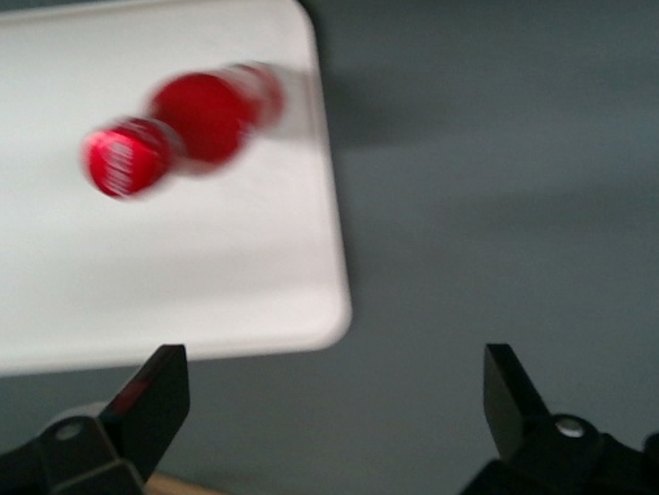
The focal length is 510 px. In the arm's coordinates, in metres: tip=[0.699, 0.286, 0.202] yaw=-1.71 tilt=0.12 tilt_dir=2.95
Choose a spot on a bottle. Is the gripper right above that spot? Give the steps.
Bottle: pixel (200, 118)
Going straight down, the gripper lands at: (351, 181)
Gap right in the picture ≈ -0.059 m
Gap up in the picture ≈ 0.063 m
Picture right, in the arm's axes = (cos(yaw), sin(yaw)) = (cos(-1.71), sin(-1.71)) = (-0.139, -0.990)
Picture up, in the arm's axes = (-sin(yaw), cos(yaw)) = (0.990, -0.139)
Move = gap right * picture right + gap up * picture up = -0.059 * (-0.139, -0.990) + 0.063 * (0.990, -0.139) = (0.071, 0.050) m
Target = tip + move = (0.699, 0.286) + (0.071, 0.050) = (0.770, 0.336) m
Length of the move = sqrt(0.071^2 + 0.050^2) = 0.087 m
Lined up (within 0.02 m)? 0.087 >= 0.02, so no
